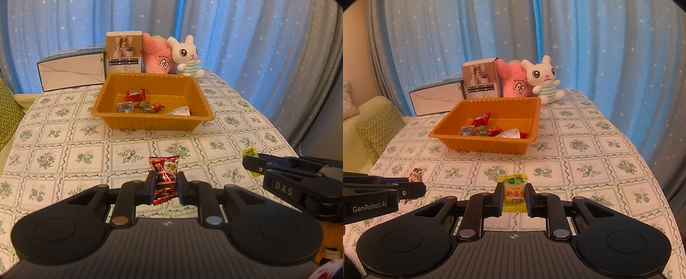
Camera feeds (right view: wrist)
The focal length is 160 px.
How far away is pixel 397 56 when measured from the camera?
901 millimetres

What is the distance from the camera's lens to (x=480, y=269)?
38mm

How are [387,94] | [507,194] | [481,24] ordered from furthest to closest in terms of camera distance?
[387,94] → [481,24] → [507,194]

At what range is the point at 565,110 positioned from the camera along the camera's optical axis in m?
0.545

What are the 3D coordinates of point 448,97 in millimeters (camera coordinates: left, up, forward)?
(274, 210, 599)

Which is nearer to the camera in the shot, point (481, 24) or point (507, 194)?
point (507, 194)

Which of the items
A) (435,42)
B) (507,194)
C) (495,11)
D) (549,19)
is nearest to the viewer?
(507,194)

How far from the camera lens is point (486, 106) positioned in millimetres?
507

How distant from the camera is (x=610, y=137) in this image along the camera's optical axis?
15.69 inches

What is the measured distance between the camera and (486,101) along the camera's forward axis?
1.638 feet

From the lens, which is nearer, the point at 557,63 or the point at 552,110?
the point at 552,110

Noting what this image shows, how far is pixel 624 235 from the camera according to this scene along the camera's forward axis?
47 millimetres

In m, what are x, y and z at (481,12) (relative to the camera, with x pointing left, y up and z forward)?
(0.176, 0.726, 0.618)

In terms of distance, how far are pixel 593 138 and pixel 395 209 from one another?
44.1 cm

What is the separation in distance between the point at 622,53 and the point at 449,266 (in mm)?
926

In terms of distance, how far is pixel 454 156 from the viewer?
39.9 cm

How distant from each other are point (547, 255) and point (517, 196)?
9.1cm

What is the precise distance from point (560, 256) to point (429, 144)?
504mm

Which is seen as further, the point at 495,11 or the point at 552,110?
the point at 495,11

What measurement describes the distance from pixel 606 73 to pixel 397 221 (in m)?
0.914

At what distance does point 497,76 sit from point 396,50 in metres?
1.091

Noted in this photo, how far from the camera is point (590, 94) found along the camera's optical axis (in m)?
0.771

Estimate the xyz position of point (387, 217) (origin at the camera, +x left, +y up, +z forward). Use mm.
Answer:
(282, -154, 247)
